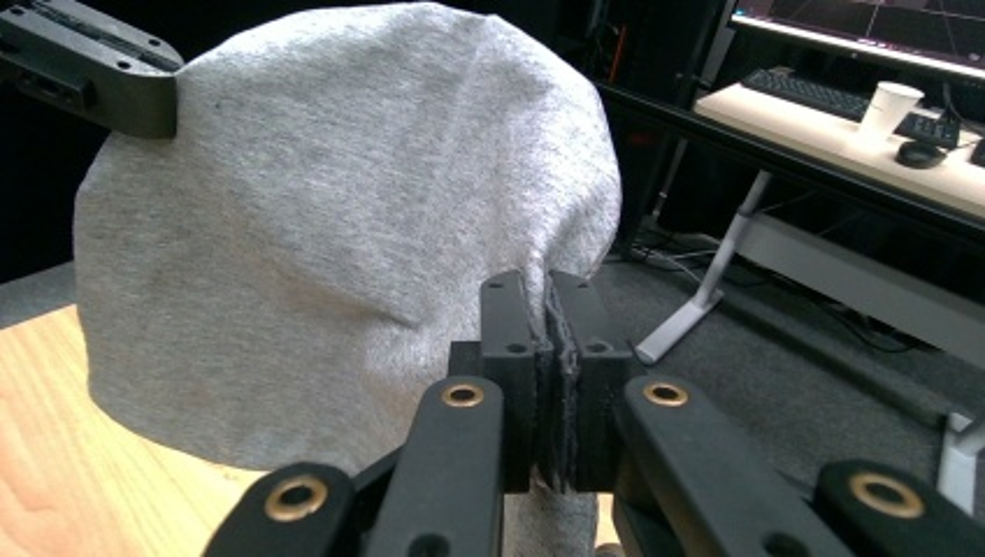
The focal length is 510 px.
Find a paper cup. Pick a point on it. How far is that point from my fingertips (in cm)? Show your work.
Where the fingertips would meet: at (531, 307), depth ≈ 11.2 cm
Paper cup: at (888, 110), depth ≈ 94.2 cm
Forward = object depth − fingertip depth = 94.2 − 11.2 = 83.0 cm
Right of the fingertips ≈ 73.7 cm
Down from the fingertips ≈ -32.2 cm
Distance = √(forward² + right² + down²) = √(83.0² + 73.7² + (-32.2)²) = 115.6 cm
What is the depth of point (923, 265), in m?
1.525
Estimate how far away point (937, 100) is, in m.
1.094
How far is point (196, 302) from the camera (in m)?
0.179
